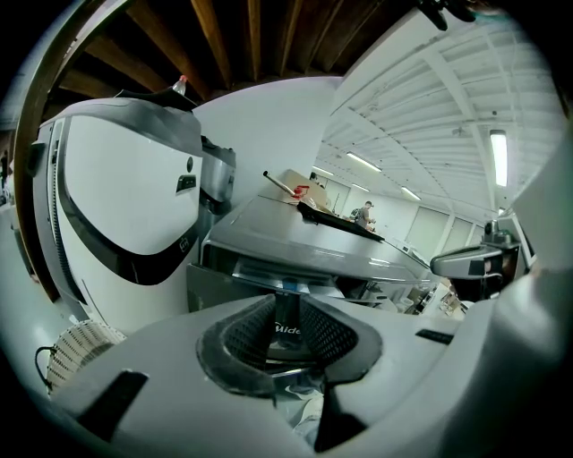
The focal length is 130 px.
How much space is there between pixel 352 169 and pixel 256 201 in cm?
507.3

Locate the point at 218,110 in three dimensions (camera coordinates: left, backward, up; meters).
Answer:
(0.706, -1.023, 1.212)

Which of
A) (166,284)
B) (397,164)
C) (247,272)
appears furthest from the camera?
(397,164)

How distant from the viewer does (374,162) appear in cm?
320.9

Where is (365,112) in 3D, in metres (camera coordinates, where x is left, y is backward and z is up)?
(-1.275, -1.600, 1.901)

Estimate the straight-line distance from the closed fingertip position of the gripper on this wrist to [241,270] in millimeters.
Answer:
70

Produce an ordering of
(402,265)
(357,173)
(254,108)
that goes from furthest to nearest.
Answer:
1. (357,173)
2. (254,108)
3. (402,265)

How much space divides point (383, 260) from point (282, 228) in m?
0.21

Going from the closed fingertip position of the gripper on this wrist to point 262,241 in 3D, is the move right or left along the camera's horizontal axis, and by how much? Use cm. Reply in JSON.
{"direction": "left", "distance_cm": 3.8}

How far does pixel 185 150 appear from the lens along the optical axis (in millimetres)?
323

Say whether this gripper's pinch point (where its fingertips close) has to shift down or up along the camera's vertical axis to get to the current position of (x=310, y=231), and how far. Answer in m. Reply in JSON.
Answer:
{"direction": "up", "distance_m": 0.048}

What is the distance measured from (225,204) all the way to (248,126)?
0.88 metres

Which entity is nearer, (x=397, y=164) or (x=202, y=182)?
(x=202, y=182)

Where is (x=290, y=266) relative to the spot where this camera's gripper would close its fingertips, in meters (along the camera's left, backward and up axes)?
(0.004, -0.030, 0.014)

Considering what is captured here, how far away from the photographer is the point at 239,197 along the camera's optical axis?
4.756 ft

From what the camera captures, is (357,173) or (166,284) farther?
(357,173)

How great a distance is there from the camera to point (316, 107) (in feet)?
3.94

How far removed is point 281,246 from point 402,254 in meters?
0.46

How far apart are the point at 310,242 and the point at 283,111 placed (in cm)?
158.7

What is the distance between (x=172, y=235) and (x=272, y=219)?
1.136 ft

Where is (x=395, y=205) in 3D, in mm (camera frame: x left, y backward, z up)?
(-4433, -4645, 971)

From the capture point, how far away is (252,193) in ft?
4.81

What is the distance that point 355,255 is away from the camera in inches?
8.68

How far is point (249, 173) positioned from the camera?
137.8 cm

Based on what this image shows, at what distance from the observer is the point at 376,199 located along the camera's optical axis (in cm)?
513.2

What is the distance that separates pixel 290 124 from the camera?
1.24 m

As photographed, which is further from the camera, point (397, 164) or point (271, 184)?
point (397, 164)
